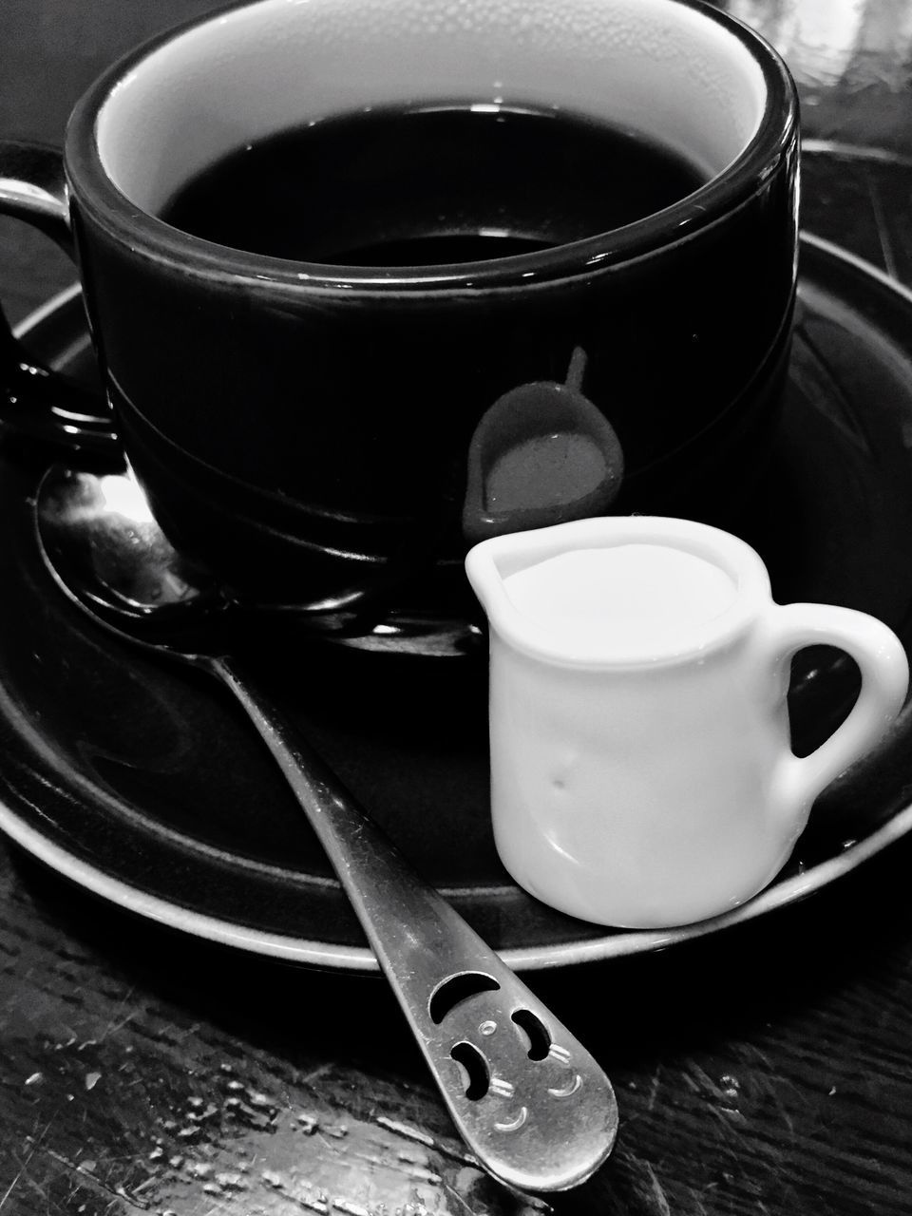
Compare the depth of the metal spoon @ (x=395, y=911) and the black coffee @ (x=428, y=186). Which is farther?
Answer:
The black coffee.
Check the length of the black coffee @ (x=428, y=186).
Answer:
7.9 cm.
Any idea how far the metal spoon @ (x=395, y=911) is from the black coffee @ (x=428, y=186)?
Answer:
12.3 cm.
